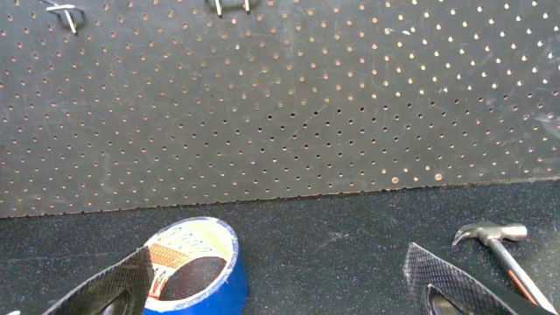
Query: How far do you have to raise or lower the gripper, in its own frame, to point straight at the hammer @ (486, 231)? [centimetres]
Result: 10.9 centimetres down
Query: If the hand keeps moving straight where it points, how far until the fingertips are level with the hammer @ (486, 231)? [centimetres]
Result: 13.1 centimetres
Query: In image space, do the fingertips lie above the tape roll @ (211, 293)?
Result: yes
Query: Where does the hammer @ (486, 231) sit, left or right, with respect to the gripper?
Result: right
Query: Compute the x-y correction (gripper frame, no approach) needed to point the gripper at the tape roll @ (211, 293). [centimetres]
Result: 4.7 centimetres to the left; 10.0 centimetres down
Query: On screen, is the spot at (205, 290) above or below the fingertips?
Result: below
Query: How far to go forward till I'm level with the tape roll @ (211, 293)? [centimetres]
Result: 5.5 centimetres
